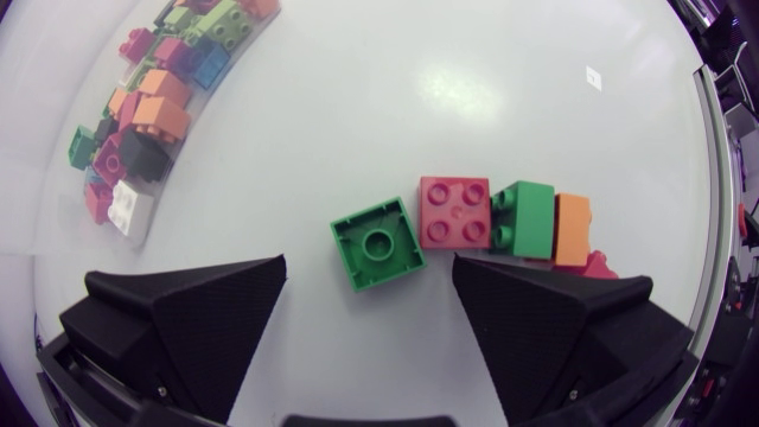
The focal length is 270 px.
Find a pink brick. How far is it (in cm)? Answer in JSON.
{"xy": [453, 211], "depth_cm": 11.0}
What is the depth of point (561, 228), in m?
0.092
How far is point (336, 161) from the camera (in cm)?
14.1
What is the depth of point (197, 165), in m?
0.152
